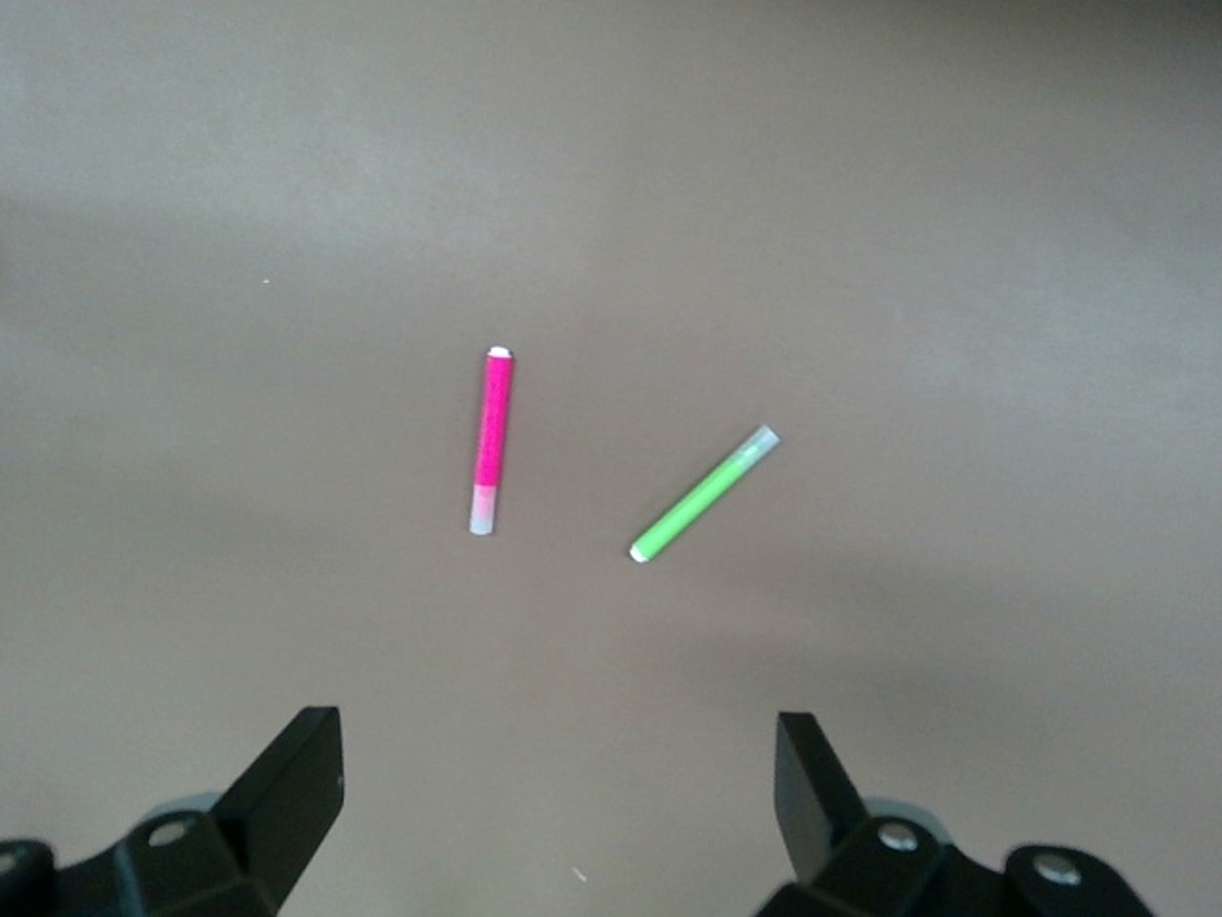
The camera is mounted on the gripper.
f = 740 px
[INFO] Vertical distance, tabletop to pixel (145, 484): 0 centimetres
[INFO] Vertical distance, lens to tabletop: 52 centimetres
